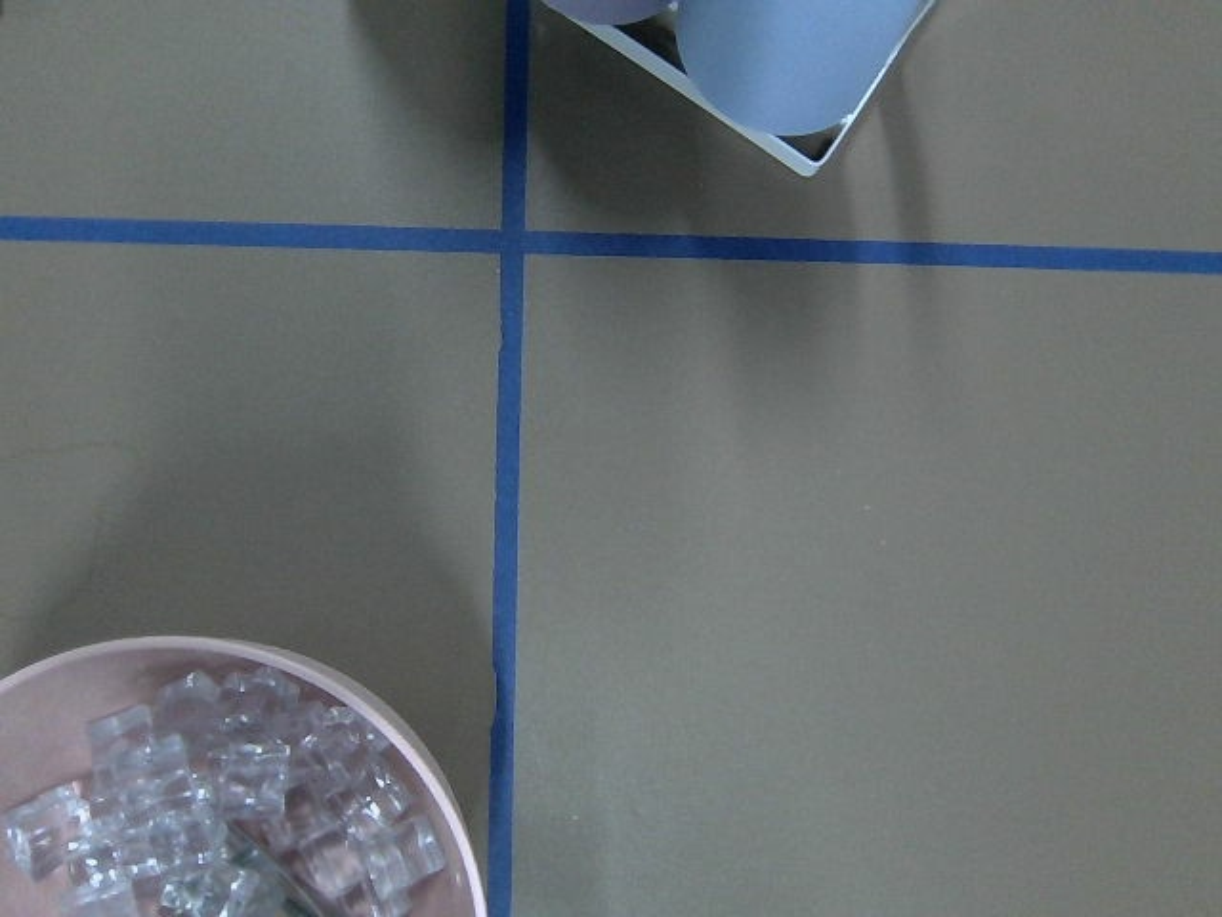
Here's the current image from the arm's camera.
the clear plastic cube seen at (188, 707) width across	1.1 inches.
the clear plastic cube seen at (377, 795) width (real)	1.0 inches.
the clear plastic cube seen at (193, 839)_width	1.1 inches.
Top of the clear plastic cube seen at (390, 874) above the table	1.1 inches.
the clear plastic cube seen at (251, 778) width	1.0 inches.
